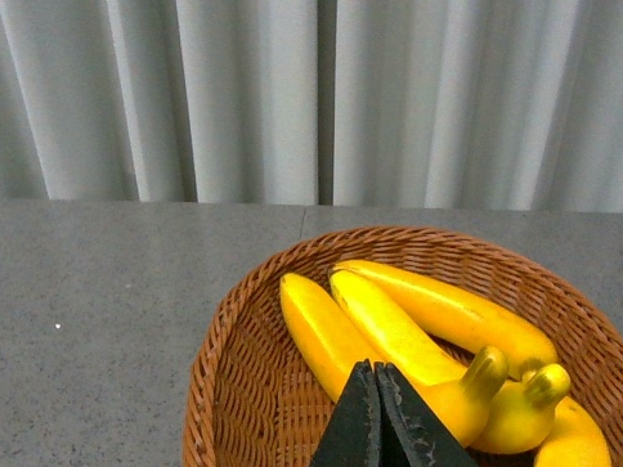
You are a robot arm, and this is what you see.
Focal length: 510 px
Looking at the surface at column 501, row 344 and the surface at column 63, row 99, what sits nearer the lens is the surface at column 501, row 344.
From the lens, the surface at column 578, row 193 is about 66 cm away.
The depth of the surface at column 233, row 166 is 67 cm.
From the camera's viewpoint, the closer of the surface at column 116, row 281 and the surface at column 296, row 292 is the surface at column 296, row 292.
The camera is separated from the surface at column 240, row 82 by 63 cm.
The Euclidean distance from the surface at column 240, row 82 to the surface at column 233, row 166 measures 10 cm.
